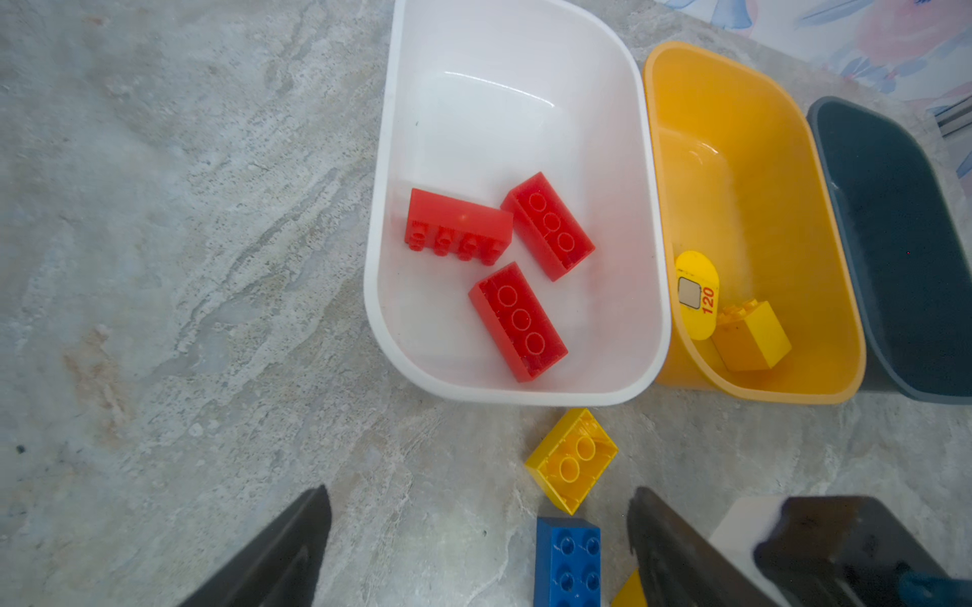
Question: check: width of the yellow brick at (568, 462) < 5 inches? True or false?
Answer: true

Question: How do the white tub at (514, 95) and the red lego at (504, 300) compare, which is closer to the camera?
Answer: red lego

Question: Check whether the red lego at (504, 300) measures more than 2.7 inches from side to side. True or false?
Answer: false

